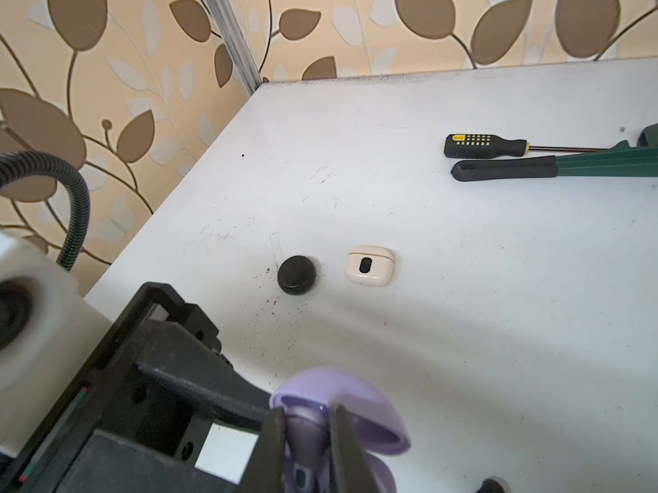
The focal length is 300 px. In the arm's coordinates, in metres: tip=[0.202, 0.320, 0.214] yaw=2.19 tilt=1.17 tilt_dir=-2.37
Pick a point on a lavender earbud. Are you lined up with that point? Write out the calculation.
Lavender earbud: pixel (305, 438)
Going straight down, the gripper lands at: (384, 476)
Gap right in the image ≈ 0.000 m
Gap up in the image ≈ -0.003 m
Image right, in the arm's axes = (cos(yaw), sin(yaw)) = (cos(2.19), sin(2.19)) = (-0.580, 0.814)
Image up, in the arm's axes = (-sin(yaw), cos(yaw)) = (-0.814, -0.580)
Move = gap right × image right + gap up × image up = 0.000 × (-0.580, 0.814) + (-0.003) × (-0.814, -0.580) = (0.002, 0.002) m
Target = tip + move = (0.202, 0.320) + (0.002, 0.002) = (0.204, 0.322) m
Distance to move = √(0.002² + 0.002²) = 0.003 m
Lined up (within 0.02 m)? 0.003 < 0.02, so yes
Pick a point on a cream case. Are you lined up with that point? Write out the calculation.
Cream case: pixel (370, 265)
Going straight down, the gripper lands at: (384, 476)
Gap right in the image ≈ 0.017 m, after correcting for the viewing angle (in raw pixels, the point is left of the landing spot)
Gap up in the image ≈ 0.179 m
Image right, in the arm's axes = (cos(yaw), sin(yaw)) = (cos(2.19), sin(2.19)) = (-0.580, 0.814)
Image up, in the arm's axes = (-sin(yaw), cos(yaw)) = (-0.814, -0.580)
Move = gap right × image right + gap up × image up = 0.017 × (-0.580, 0.814) + 0.179 × (-0.814, -0.580) = (-0.156, -0.090) m
Target = tip + move = (0.202, 0.320) + (-0.156, -0.090) = (0.046, 0.230) m
Distance to move = √((-0.156)² + (-0.090)²) = 0.180 m
Lined up (within 0.02 m)? 0.180 ≥ 0.02, so no
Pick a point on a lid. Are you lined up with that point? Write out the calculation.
Lid: pixel (358, 410)
Going straight down, the gripper lands at: (384, 476)
Gap right in the image ≈ 0.017 m, after correcting for the viewing angle (in raw pixels, the point is left of the landing spot)
Gap up in the image ≈ 0.004 m
Image right, in the arm's axes = (cos(yaw), sin(yaw)) = (cos(2.19), sin(2.19)) = (-0.580, 0.814)
Image up, in the arm's axes = (-sin(yaw), cos(yaw)) = (-0.814, -0.580)
Move = gap right × image right + gap up × image up = 0.017 × (-0.580, 0.814) + 0.004 × (-0.814, -0.580) = (-0.013, 0.012) m
Target = tip + move = (0.202, 0.320) + (-0.013, 0.012) = (0.189, 0.332) m
Distance to move = √((-0.013)² + 0.012²) = 0.018 m
Lined up (within 0.02 m)? 0.018 < 0.02, so yes
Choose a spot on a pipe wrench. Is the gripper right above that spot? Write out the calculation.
Pipe wrench: pixel (610, 160)
Going straight down, the gripper lands at: (384, 476)
Gap right in the image ≈ 0.281 m
Gap up in the image ≈ 0.250 m
Image right, in the arm's axes = (cos(yaw), sin(yaw)) = (cos(2.19), sin(2.19)) = (-0.580, 0.814)
Image up, in the arm's axes = (-sin(yaw), cos(yaw)) = (-0.814, -0.580)
Move = gap right × image right + gap up × image up = 0.281 × (-0.580, 0.814) + 0.250 × (-0.814, -0.580) = (-0.366, 0.084) m
Target = tip + move = (0.202, 0.320) + (-0.366, 0.084) = (-0.164, 0.404) m
Distance to move = √((-0.366)² + 0.084²) = 0.376 m
Lined up (within 0.02 m)? 0.376 ≥ 0.02, so no
